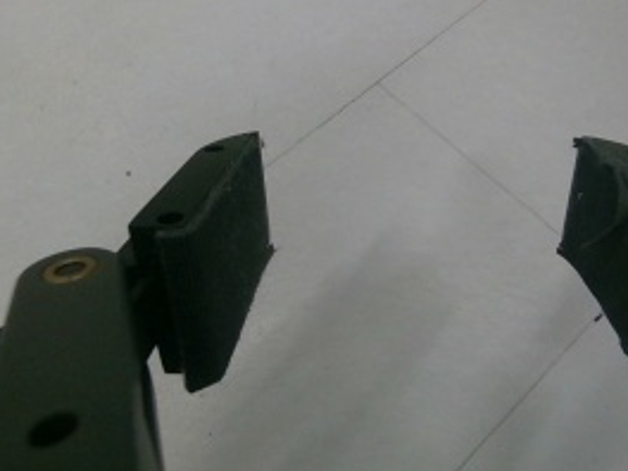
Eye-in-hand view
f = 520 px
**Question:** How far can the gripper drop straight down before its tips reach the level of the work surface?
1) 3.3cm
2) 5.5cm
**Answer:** 1)

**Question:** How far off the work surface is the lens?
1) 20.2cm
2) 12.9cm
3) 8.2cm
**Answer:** 2)

